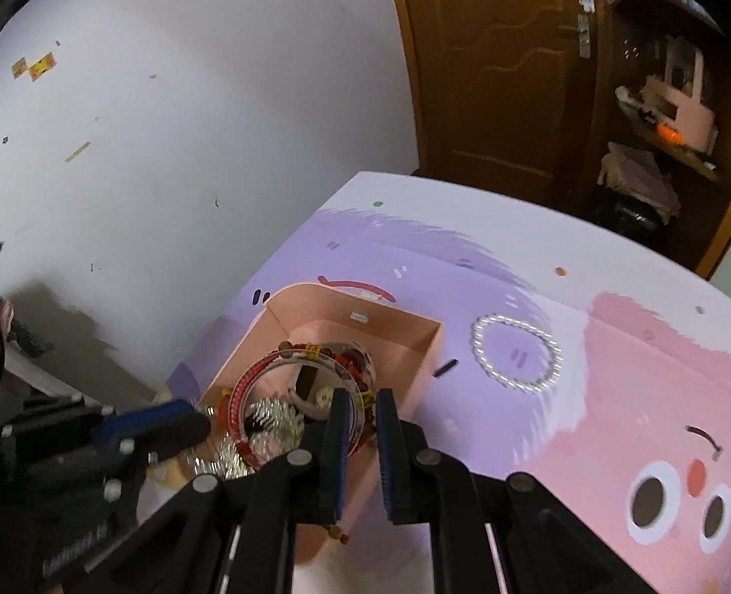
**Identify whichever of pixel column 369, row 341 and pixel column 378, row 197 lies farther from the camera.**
In terms of distance to the camera, between pixel column 369, row 341 and pixel column 378, row 197 the larger belongs to pixel column 378, row 197.

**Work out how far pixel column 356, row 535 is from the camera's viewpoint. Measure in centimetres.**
Seen from the camera, pixel column 356, row 535 lies at a depth of 15.5 centimeters.

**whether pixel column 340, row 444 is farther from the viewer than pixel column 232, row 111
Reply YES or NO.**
NO

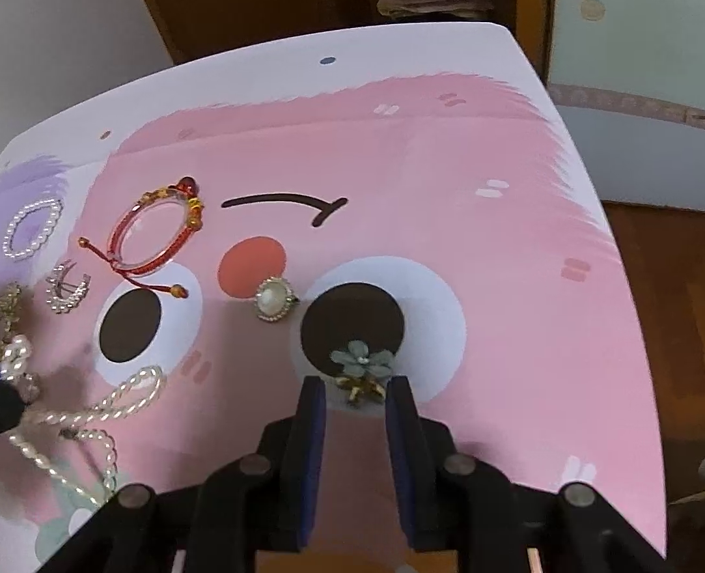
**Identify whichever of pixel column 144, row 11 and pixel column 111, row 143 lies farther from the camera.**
In terms of distance to the camera, between pixel column 144, row 11 and pixel column 111, row 143 the larger belongs to pixel column 144, row 11.

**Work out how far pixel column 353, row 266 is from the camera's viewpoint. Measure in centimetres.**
Seen from the camera, pixel column 353, row 266 lies at a depth of 17.1 centimeters.

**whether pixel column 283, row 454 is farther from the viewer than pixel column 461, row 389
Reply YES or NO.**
NO

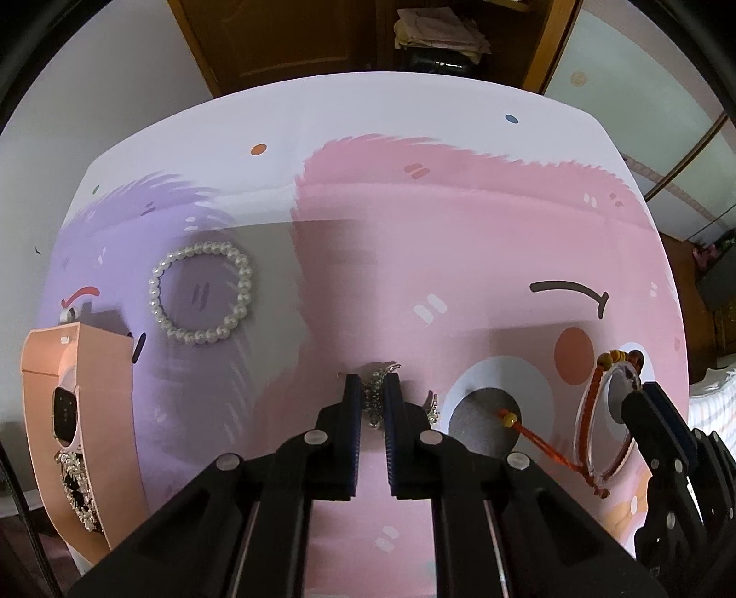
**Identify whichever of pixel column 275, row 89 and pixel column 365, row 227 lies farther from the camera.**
In terms of distance to the camera, between pixel column 275, row 89 and pixel column 365, row 227 the larger belongs to pixel column 275, row 89.

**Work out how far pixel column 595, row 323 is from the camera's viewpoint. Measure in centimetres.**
Seen from the camera, pixel column 595, row 323 lies at a depth of 13.7 centimeters.

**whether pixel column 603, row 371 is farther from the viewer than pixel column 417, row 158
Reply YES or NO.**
NO

